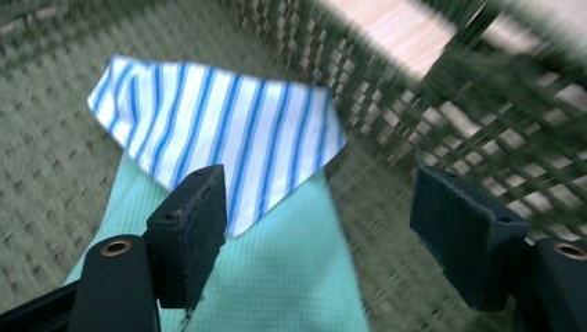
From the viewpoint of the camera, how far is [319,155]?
171 mm

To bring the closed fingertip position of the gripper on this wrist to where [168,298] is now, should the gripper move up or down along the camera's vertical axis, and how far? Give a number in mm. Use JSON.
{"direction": "down", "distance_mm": 24}

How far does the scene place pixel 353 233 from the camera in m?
0.172

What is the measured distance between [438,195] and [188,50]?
0.644 ft

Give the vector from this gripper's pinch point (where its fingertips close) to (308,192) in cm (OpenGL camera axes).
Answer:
(-0.2, -0.7, -5.0)

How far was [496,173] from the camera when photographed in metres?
0.128

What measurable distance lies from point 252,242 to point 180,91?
8.9 centimetres

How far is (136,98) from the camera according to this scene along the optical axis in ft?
0.531

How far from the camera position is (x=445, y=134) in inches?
5.39

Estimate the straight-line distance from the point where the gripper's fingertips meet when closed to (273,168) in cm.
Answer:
5.4

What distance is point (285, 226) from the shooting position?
156 mm

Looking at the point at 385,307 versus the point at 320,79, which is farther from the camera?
the point at 320,79

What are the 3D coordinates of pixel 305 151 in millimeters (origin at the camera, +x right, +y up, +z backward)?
(7, 8, -169)

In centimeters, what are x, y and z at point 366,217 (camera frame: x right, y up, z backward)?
(4.2, -3.0, -17.6)

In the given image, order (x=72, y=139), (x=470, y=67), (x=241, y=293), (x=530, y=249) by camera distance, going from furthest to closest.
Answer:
(x=72, y=139) > (x=241, y=293) > (x=470, y=67) > (x=530, y=249)

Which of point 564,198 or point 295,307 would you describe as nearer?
point 564,198

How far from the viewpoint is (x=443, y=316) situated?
0.158 metres

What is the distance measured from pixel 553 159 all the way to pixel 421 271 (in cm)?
8.9

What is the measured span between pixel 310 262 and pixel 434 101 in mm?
95

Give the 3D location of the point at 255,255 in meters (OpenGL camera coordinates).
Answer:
(-0.019, -0.044, -0.149)

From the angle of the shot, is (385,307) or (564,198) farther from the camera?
(385,307)

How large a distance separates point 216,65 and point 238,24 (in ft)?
0.139

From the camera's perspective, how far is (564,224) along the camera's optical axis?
0.117 metres

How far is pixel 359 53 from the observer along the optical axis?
145 millimetres

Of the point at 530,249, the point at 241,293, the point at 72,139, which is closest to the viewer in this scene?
the point at 530,249

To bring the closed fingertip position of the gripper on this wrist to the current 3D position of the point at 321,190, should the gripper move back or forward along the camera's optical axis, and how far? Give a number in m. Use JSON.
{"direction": "forward", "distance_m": 0.055}

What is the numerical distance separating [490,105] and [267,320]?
132 millimetres
